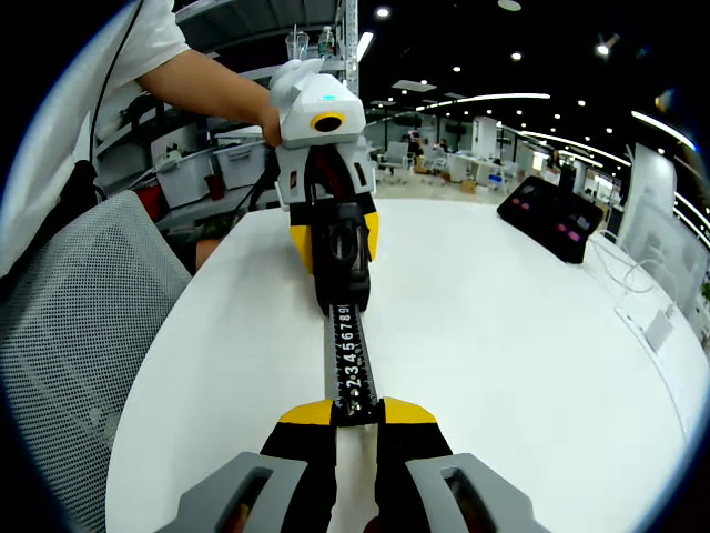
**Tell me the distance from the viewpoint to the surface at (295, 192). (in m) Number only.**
0.212

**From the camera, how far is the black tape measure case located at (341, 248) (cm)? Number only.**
19.2

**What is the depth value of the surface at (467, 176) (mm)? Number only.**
3923

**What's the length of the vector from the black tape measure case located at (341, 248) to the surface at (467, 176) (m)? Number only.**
4.756

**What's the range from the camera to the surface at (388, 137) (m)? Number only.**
4.814

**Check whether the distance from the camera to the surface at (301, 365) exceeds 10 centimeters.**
yes

